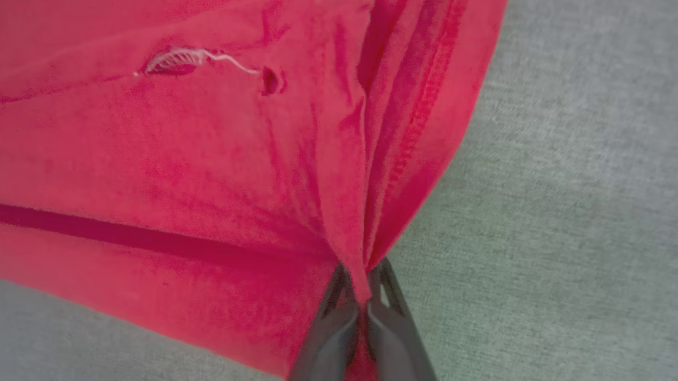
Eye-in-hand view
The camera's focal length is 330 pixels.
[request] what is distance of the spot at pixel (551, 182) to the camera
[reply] 4.3 inches
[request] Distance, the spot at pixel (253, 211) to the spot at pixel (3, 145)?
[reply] 4.3 inches
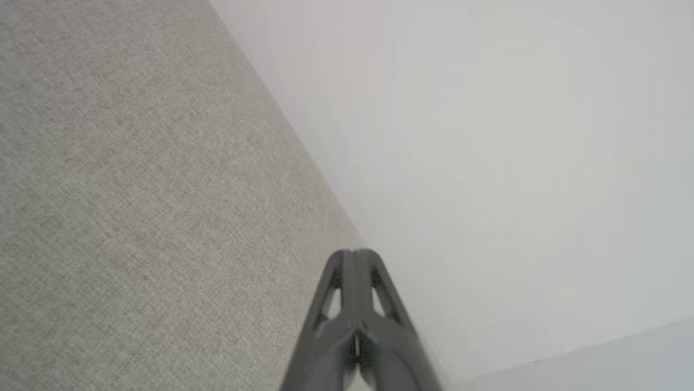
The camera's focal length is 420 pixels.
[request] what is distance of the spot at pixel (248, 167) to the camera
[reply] 12.4 inches
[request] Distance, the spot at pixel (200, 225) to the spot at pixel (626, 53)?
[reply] 21.7 inches
